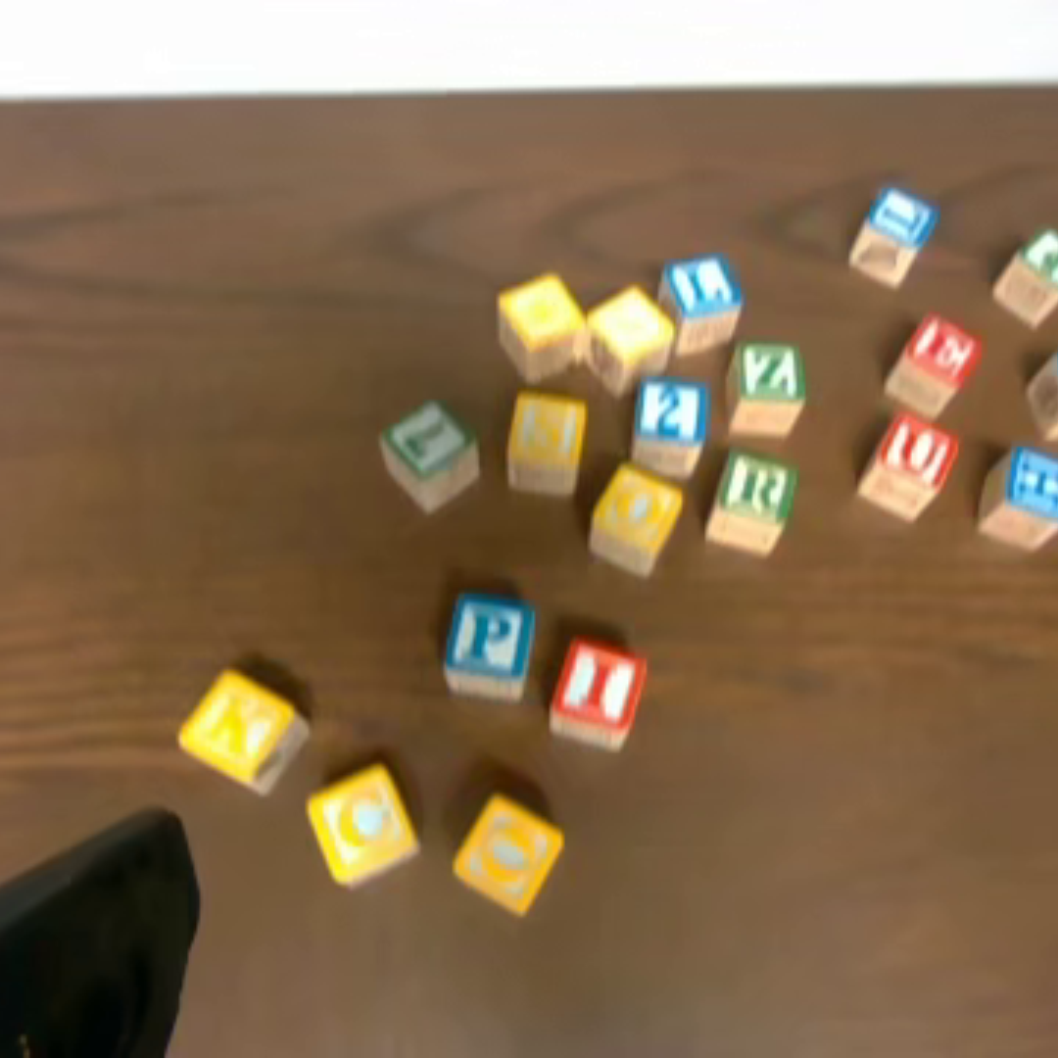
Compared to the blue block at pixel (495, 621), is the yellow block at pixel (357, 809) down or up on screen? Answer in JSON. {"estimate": "down"}
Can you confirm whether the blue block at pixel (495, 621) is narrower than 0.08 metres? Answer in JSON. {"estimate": true}
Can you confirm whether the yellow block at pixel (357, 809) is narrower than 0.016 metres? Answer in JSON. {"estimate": false}
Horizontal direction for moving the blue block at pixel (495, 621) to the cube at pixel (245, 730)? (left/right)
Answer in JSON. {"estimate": "left"}
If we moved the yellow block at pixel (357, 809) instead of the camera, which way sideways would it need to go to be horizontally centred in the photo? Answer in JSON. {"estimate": "right"}
